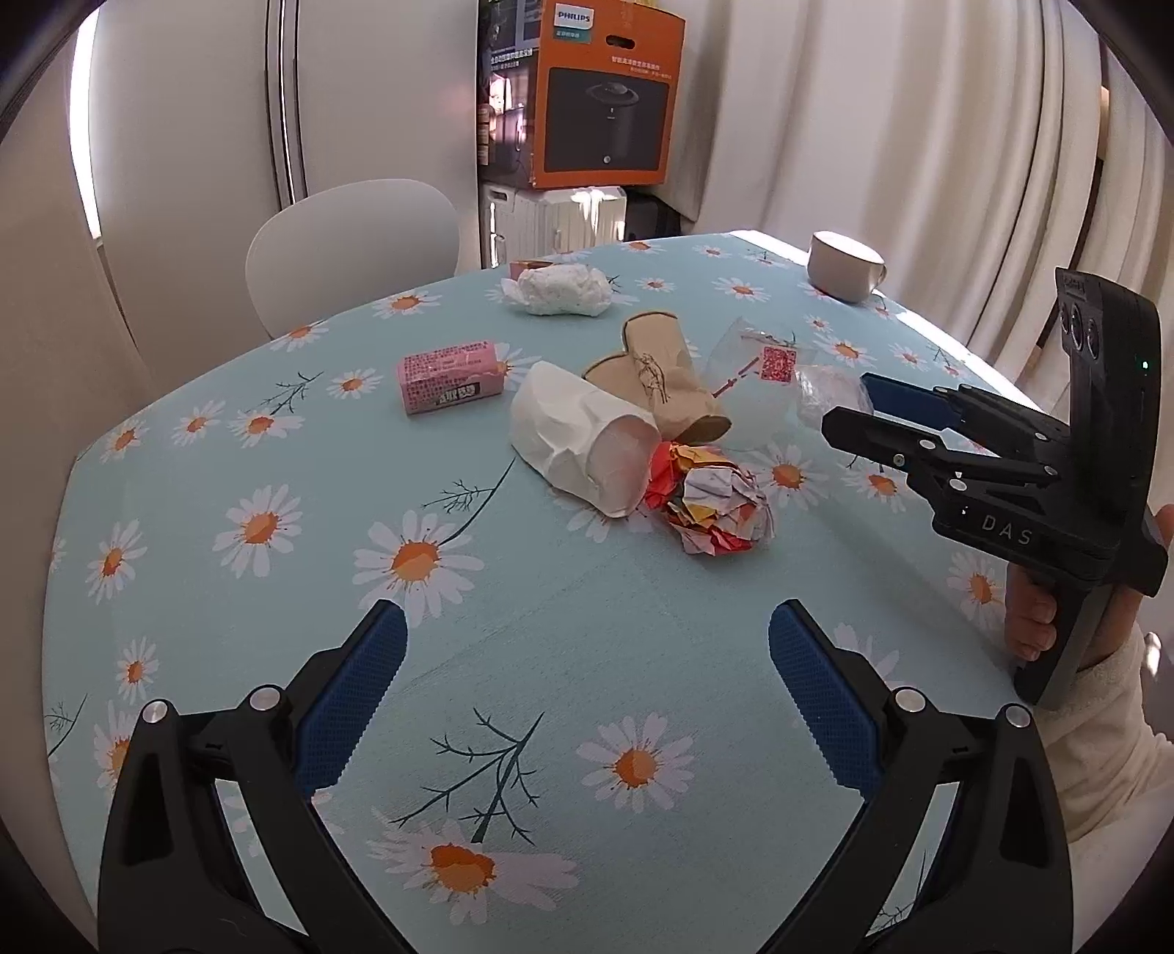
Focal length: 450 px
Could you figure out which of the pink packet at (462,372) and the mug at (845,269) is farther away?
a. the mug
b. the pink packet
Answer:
a
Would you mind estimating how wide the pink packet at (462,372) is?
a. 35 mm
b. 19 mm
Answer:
a
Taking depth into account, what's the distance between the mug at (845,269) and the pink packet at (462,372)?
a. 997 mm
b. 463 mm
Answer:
b
